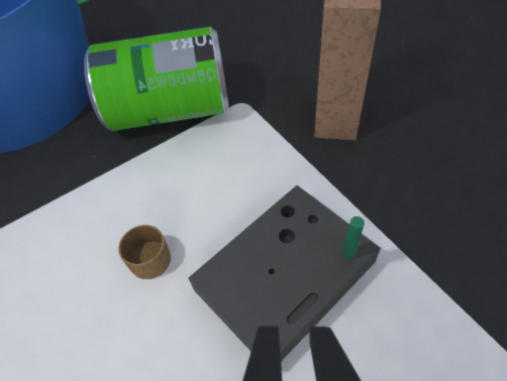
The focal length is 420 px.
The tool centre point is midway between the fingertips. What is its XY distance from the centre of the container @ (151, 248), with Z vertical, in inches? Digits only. 5.6
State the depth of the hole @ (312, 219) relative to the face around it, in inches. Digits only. 0.2
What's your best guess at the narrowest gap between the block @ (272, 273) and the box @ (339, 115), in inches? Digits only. 2.8
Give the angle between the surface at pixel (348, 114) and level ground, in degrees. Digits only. 90
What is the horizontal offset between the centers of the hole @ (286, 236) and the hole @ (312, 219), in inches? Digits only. 0.9
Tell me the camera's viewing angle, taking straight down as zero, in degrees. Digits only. 36
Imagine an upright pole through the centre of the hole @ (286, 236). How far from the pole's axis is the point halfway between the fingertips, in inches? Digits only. 4.2
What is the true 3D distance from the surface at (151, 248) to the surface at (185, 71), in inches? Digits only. 5.6
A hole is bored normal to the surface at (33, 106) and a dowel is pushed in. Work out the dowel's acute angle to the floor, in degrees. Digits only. 10
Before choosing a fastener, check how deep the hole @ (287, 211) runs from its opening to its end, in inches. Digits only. 0.4
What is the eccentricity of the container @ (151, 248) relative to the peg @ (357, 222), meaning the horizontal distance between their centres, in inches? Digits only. 5.6
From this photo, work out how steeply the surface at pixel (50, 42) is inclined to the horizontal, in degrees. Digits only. 82
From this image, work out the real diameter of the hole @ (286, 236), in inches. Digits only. 0.5
